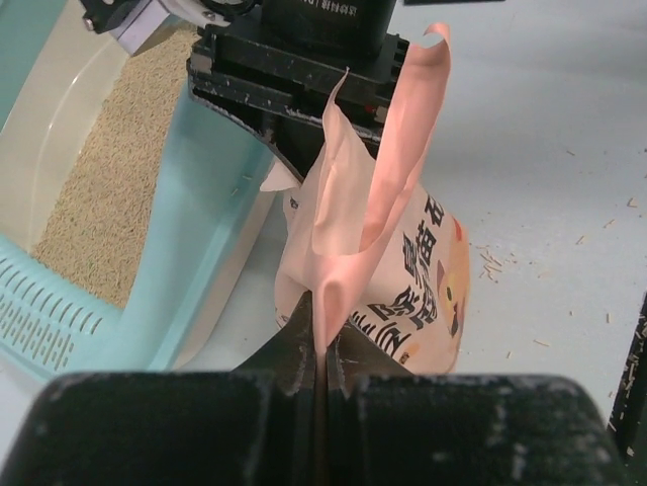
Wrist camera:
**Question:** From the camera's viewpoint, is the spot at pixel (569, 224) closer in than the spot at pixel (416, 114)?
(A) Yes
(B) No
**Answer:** (B)

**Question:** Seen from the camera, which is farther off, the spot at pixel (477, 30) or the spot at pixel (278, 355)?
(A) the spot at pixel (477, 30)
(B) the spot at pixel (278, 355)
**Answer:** (A)

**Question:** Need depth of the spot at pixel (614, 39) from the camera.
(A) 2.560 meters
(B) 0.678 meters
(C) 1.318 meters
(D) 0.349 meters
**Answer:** (D)

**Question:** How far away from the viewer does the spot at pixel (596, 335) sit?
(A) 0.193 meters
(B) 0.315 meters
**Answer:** (B)

